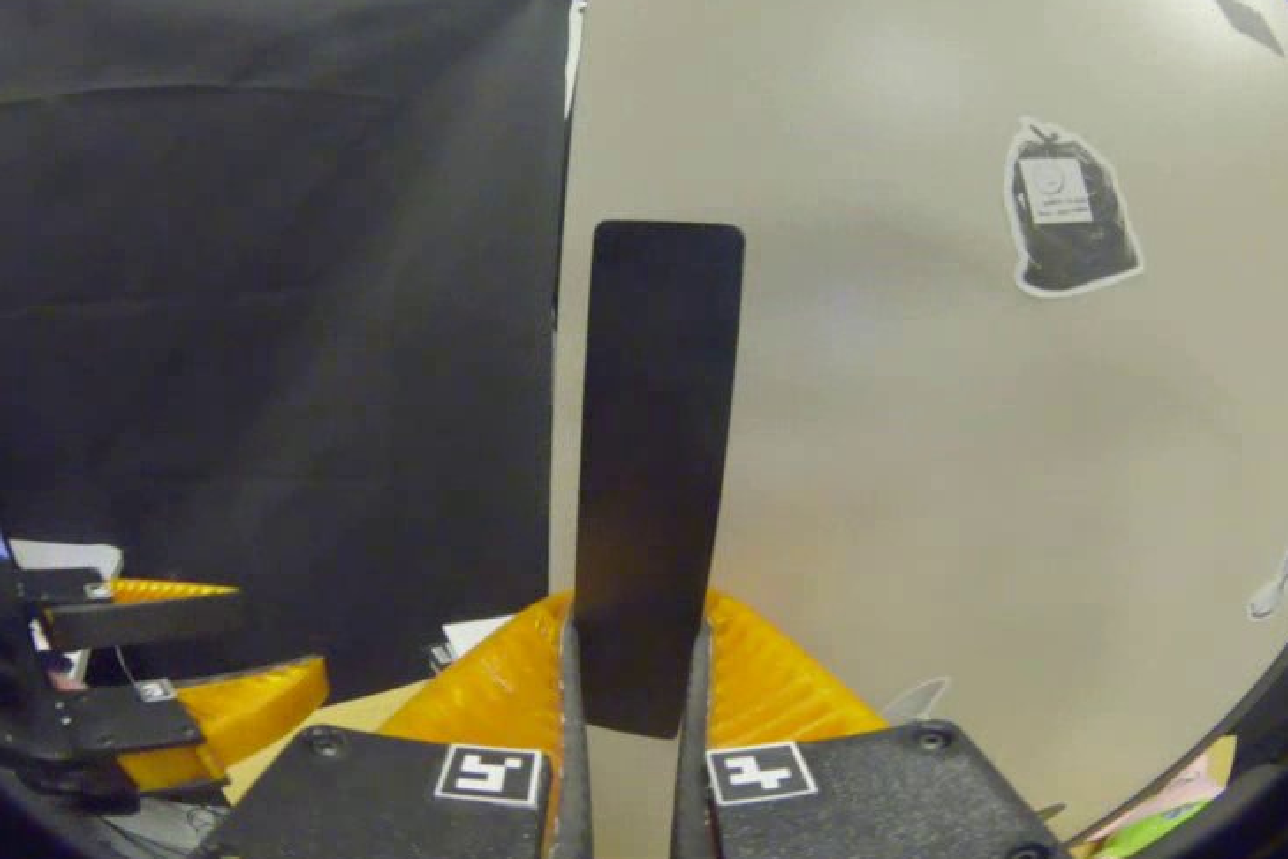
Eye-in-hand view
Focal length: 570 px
Would the long black vertical handle at <663, 262> go between two walls 7 centimetres apart? Reply YES or NO. YES.
how far away is the long black vertical handle at <663, 262> from the camera in this shot
Round it. 12 centimetres.
